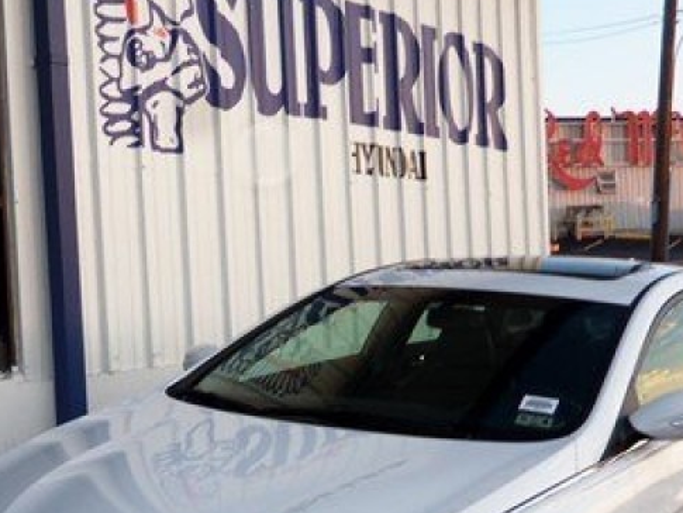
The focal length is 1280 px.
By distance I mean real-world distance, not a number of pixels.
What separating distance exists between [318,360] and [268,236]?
11.1ft

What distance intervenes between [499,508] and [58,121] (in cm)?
365

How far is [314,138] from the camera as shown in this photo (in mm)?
8241

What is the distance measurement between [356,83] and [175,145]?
77.8 inches

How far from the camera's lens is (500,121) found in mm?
10575

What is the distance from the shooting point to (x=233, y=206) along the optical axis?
743 centimetres

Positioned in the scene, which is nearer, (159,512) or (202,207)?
(159,512)

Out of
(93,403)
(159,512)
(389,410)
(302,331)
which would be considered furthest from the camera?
(93,403)

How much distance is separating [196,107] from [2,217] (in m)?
1.59

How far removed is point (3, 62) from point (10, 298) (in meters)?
1.08

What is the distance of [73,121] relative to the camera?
6.34 meters

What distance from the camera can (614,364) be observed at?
3.90m

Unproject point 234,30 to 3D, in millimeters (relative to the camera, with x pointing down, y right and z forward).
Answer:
(-1310, -622, 7586)

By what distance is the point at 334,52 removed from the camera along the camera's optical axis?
27.8 feet

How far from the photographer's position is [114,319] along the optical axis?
655 centimetres

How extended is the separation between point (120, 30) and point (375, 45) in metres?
2.58

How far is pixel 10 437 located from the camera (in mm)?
5864

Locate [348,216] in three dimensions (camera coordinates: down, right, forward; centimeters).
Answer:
(-26, 5, 849)

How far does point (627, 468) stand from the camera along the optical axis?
3634 mm

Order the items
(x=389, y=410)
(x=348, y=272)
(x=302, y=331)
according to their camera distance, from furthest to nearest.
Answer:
1. (x=348, y=272)
2. (x=302, y=331)
3. (x=389, y=410)

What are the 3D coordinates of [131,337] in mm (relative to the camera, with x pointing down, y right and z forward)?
(421, -1088, 6652)

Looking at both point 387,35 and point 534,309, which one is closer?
point 534,309

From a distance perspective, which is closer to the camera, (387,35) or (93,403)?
(93,403)
